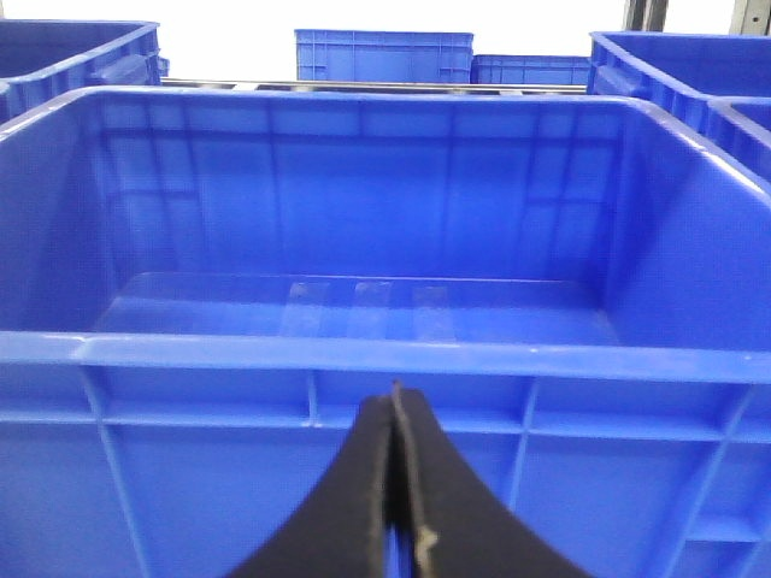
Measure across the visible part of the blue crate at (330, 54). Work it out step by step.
Real size ≈ 42.1 cm
Edge pixels: (297, 54), (471, 58)
Size in pixels = √((471 − 297)² + (58 − 54)²) = 174 px
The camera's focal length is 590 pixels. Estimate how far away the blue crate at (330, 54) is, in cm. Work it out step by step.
Depth = focal length × real size / size in pixels = 590 × 42.1 / 174 = 142.8 cm
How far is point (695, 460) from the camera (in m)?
0.200
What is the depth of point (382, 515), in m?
0.076
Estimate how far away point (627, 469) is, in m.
0.204
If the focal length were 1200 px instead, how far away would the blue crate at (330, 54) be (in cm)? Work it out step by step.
Depth = focal length × real size / size in pixels = 1200 × 42.1 / 174 = 290.3 cm
